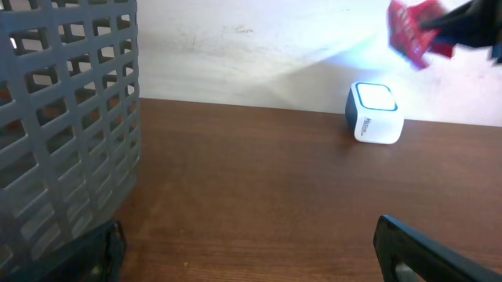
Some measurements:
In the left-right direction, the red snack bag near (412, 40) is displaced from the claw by 23.8 centimeters to the right.
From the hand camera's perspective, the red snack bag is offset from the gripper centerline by 4.3 centimeters up.
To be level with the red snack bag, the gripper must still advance 33.3 centimeters.
